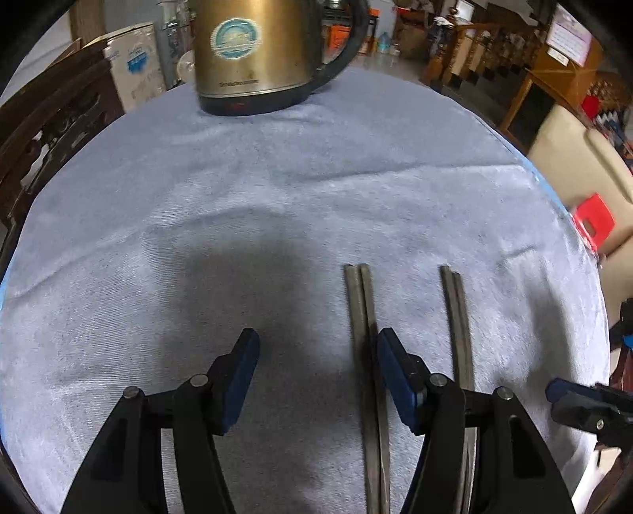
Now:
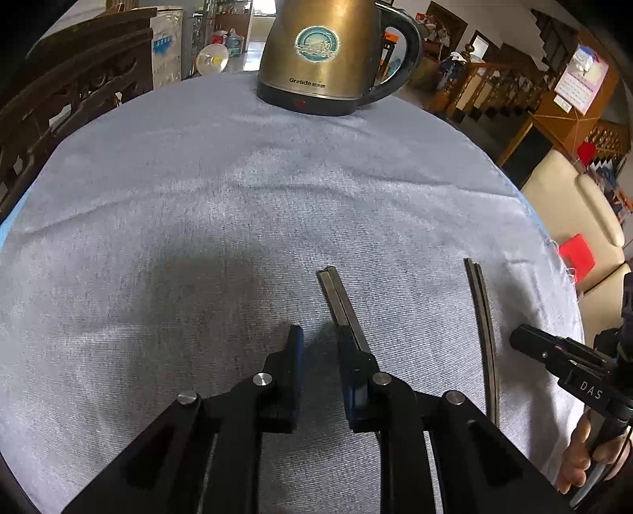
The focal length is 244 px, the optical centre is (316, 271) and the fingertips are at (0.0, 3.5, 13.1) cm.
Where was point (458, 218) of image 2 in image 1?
[434, 209]
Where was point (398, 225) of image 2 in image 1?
[340, 239]
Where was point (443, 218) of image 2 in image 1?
[412, 213]
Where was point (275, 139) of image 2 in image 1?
[206, 158]
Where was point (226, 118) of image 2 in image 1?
[166, 144]
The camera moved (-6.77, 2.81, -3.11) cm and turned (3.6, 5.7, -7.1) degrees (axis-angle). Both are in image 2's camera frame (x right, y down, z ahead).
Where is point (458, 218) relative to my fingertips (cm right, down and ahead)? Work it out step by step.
In image 1: (434, 209)
Lens distortion: too large to triangulate
Estimated depth ≈ 22.4 cm
Right of the camera ≈ 15.2 cm
Down from the camera ≈ -5.7 cm
From the fingertips = (right, down, depth) - fingertips = (15.2, -5.7, 22.4) - (0.0, 3.5, 13.1) = (15.2, -9.2, 9.3) cm
Would the fingertips close on that exact spot? no
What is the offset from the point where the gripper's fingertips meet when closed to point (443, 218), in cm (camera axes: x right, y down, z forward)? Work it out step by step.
In image 1: (412, 213)
Lens distortion: too large to triangulate
Estimated depth ≈ 21.7 cm
Right of the camera ≈ 12.9 cm
Down from the camera ≈ -5.4 cm
From the fingertips = (right, down, depth) - fingertips = (12.9, -5.4, 21.7) - (0.0, 3.5, 13.1) = (12.9, -8.9, 8.6) cm
Would the fingertips close on that exact spot? no
